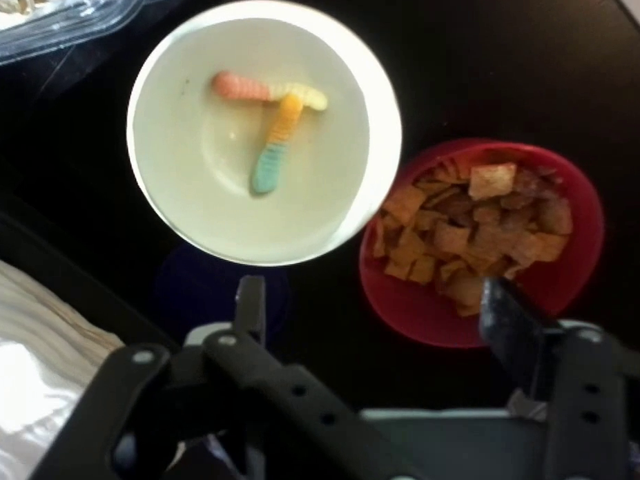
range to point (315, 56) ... 21.8 centimetres
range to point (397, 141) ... 21.2 centimetres
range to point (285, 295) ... 32.4 centimetres
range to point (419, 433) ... 9.1 centimetres
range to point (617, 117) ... 27.6 centimetres
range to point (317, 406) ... 9.0 centimetres
